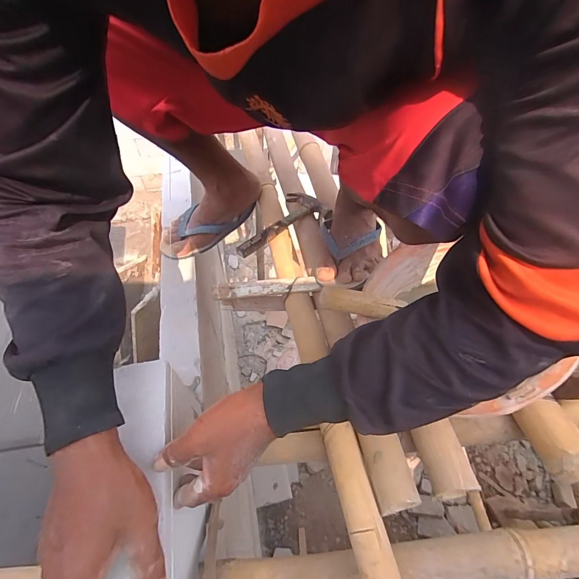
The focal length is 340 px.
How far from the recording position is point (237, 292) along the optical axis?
58.6cm

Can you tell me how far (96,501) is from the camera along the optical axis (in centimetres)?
25.7

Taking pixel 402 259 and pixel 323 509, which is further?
pixel 323 509

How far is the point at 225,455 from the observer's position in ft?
0.95

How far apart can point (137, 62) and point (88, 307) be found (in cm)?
32.4

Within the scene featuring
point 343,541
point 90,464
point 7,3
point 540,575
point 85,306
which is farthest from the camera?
point 343,541

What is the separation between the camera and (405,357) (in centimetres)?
26.4

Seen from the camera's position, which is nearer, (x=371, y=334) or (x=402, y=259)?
(x=371, y=334)

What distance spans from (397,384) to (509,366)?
0.253 feet

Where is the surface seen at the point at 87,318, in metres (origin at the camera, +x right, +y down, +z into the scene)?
(-0.179, 0.025, 0.299)

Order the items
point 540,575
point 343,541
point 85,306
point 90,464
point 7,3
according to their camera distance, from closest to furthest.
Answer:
point 7,3 → point 90,464 → point 85,306 → point 540,575 → point 343,541

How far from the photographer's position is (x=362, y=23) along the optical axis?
185 millimetres

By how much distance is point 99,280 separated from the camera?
12.32 inches

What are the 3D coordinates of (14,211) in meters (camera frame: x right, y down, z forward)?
(-0.227, -0.065, 0.278)

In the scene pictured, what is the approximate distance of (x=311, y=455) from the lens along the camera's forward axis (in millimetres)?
487

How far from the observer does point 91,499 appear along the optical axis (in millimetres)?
256

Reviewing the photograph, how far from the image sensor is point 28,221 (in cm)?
27.9

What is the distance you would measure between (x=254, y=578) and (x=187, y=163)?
2.074 feet

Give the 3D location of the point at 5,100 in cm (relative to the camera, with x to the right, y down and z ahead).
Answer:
(-19.5, -13.0, 23.2)

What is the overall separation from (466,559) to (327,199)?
2.134 feet

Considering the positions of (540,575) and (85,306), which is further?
(540,575)

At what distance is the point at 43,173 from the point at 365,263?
1.522 ft

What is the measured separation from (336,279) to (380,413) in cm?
32.8
